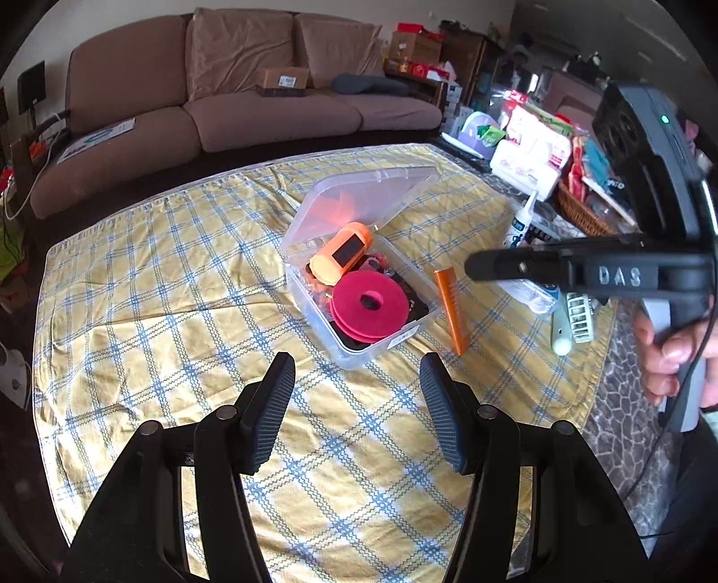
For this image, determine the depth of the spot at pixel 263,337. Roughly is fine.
20cm
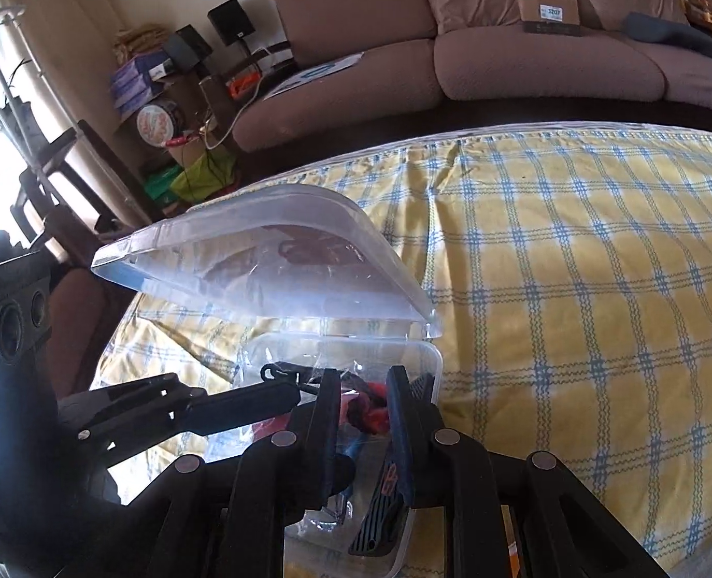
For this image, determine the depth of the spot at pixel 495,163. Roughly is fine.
23cm
